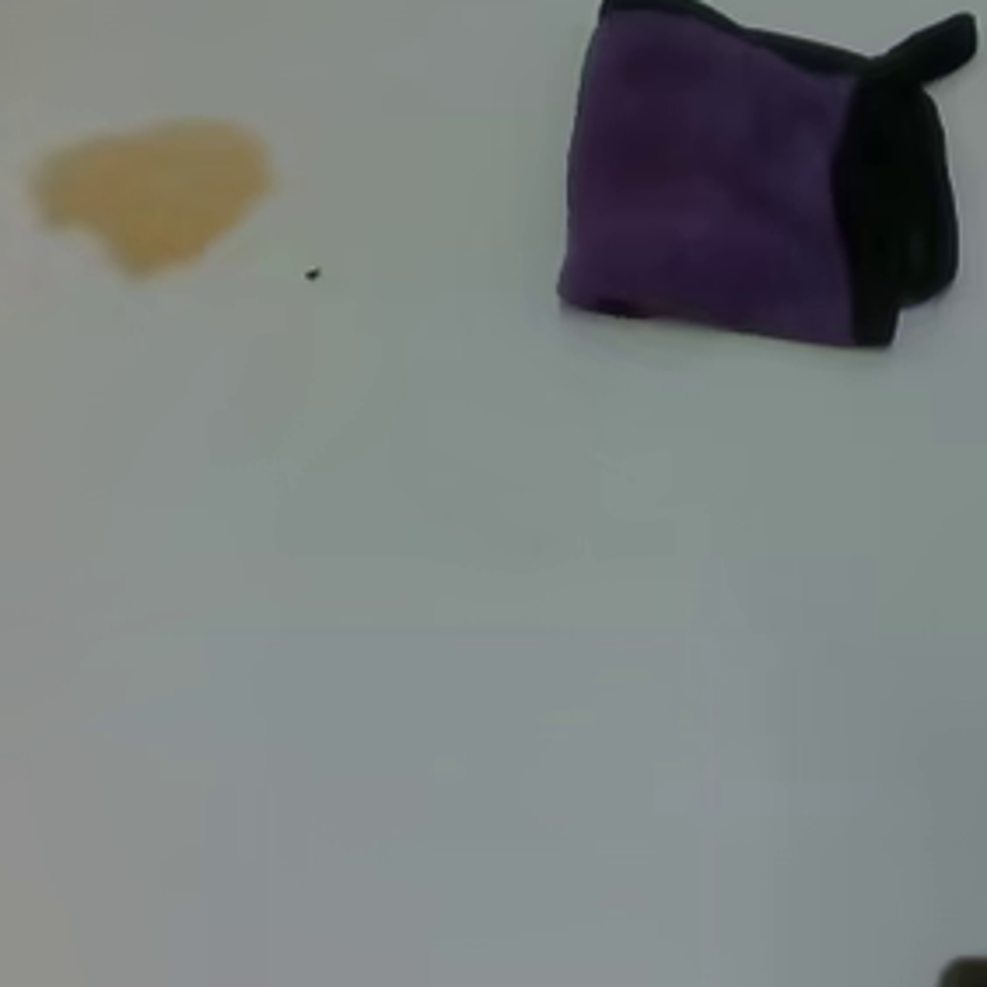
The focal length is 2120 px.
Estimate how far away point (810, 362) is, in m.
0.586
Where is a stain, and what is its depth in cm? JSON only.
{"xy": [155, 194], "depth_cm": 62.1}
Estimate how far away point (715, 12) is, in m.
0.649
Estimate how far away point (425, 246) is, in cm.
61.0
